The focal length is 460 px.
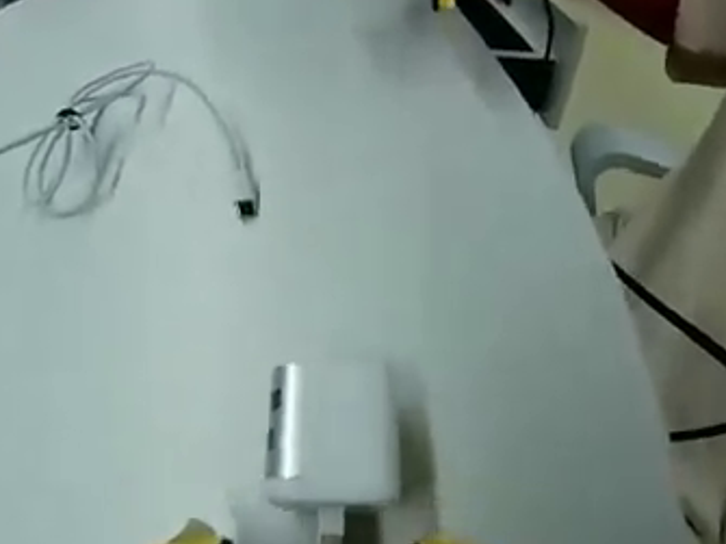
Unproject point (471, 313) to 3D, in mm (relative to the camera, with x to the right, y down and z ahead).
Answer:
(40, 15, 167)

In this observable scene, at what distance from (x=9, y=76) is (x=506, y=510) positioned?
52.0 cm

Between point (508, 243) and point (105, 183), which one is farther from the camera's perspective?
point (105, 183)

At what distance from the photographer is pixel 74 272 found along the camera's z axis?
0.598 ft

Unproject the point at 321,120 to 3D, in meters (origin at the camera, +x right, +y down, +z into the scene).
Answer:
(-0.020, -0.080, 0.232)

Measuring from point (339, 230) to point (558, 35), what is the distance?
1.357ft

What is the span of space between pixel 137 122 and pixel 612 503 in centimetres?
30.4

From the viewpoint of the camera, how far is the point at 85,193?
212 millimetres

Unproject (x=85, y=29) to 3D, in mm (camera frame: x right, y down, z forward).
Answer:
(-272, -262, 358)

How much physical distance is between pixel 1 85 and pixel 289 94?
326mm

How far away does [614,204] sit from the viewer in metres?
0.499

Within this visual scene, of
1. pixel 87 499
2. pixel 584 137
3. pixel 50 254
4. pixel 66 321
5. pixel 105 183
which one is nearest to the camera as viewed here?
pixel 87 499

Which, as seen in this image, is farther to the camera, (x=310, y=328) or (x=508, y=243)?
(x=508, y=243)

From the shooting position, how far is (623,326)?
16.2cm

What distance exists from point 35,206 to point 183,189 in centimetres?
9.7

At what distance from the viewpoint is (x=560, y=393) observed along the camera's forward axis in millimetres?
148

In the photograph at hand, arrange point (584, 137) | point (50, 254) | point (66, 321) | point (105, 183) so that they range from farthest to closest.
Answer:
point (584, 137) → point (105, 183) → point (50, 254) → point (66, 321)

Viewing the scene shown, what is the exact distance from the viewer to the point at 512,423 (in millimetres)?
143

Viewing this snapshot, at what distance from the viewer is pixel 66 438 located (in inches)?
5.46

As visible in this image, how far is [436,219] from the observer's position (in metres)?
0.191

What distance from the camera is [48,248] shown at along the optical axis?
19.2 cm

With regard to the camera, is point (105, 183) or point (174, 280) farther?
point (105, 183)

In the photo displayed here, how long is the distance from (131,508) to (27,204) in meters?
0.190
